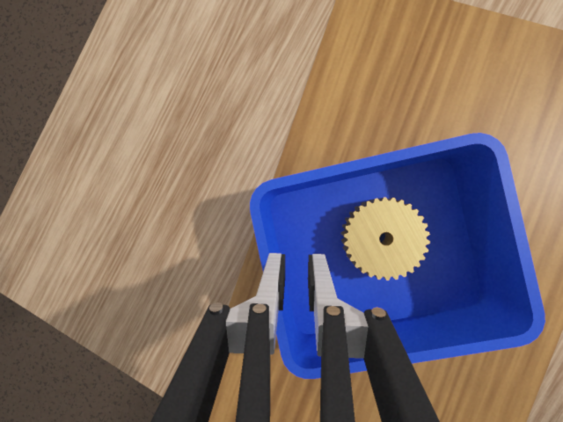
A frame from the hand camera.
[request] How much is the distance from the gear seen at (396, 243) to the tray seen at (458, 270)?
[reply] 52 millimeters
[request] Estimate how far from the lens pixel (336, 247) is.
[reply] 190 millimeters
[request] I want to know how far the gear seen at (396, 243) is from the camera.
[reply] 168 millimeters
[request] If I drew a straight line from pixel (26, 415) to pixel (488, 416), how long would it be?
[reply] 1420 millimeters
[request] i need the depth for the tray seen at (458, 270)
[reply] 182 millimeters
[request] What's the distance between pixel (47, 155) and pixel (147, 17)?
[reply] 128 millimeters
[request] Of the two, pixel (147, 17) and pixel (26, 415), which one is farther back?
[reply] pixel (26, 415)
